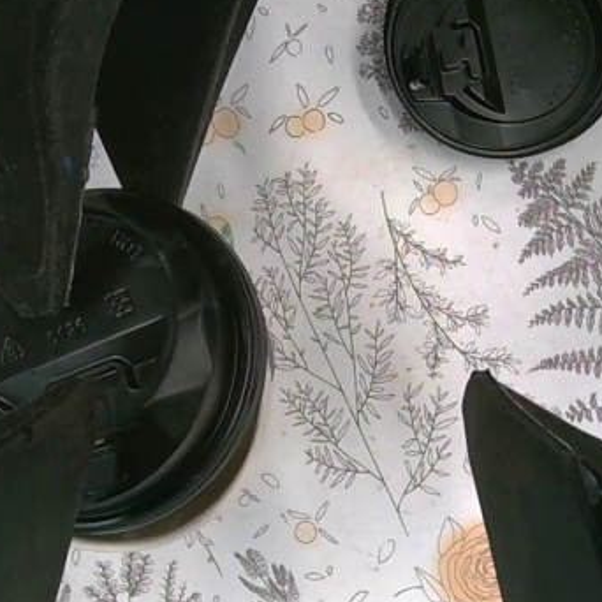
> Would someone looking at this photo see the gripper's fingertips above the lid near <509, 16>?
No.
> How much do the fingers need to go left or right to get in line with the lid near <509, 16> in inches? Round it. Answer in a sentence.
The lateral shift required before the jaws line up with the lid near <509, 16> is 3 inches right.
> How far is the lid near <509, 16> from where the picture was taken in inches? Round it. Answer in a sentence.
Seen from the camera, the lid near <509, 16> lies at a depth of 11 inches.
